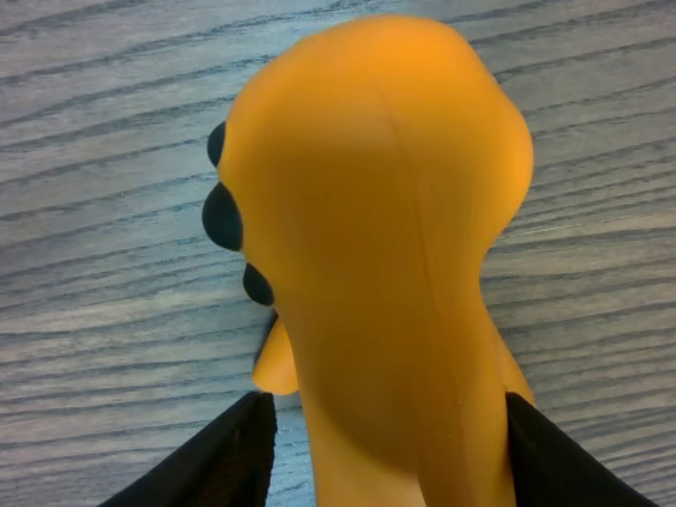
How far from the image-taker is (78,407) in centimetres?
15.1

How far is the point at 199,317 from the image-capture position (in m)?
0.146

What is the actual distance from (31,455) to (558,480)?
16.3 centimetres

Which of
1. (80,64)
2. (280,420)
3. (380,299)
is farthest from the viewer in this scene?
(280,420)

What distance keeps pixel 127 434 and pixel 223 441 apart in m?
0.099

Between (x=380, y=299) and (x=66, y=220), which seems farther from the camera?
(x=66, y=220)

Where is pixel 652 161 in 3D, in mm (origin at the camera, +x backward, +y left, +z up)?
(-136, -100, 29)

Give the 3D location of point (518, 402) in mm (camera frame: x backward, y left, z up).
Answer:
(-82, -34, -28)

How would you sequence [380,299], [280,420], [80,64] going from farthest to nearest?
1. [280,420]
2. [80,64]
3. [380,299]

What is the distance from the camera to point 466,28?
0.128 metres

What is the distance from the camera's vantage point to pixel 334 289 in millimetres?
79

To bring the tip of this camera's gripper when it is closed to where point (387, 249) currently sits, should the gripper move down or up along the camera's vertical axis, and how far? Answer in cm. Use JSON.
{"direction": "up", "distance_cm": 3.5}

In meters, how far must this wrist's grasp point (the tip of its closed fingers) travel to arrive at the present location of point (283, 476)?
0.079

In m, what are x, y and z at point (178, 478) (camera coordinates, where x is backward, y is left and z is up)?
(-0.062, 0.021, -0.030)

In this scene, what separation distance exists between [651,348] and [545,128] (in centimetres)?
8.6

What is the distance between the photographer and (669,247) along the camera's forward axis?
0.466 feet

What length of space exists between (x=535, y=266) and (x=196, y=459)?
11.6 centimetres

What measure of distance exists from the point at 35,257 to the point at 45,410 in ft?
0.163

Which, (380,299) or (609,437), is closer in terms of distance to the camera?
(380,299)

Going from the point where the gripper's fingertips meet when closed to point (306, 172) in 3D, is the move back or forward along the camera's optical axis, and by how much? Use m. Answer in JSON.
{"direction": "back", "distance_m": 0.018}

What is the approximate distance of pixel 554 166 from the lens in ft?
0.448

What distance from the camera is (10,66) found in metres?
0.130

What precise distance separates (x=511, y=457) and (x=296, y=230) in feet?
0.178

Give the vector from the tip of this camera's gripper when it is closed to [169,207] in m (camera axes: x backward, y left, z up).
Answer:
(-0.044, 0.057, 0.048)

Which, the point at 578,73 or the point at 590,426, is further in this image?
the point at 590,426

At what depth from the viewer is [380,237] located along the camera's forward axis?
0.247ft

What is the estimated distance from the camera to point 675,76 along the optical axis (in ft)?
0.430
